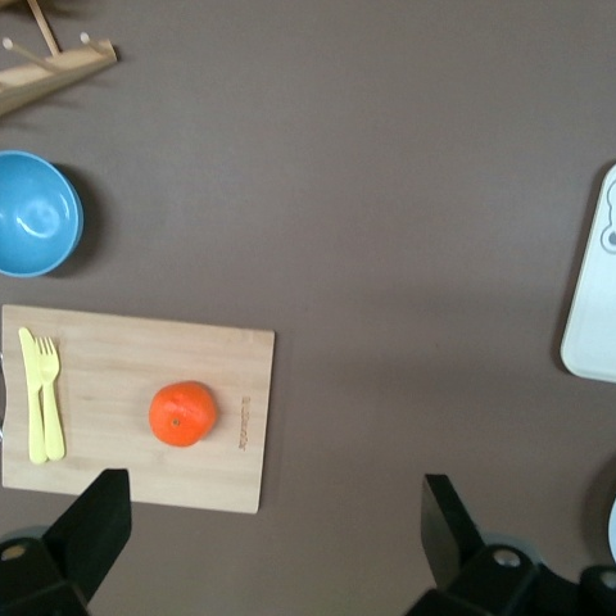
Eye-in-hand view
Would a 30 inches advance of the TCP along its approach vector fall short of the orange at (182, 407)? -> no
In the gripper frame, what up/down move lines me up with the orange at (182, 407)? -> down by 3.1 inches
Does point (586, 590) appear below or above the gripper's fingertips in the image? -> below
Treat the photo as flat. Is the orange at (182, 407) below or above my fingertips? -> above
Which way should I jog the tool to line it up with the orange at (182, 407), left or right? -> left
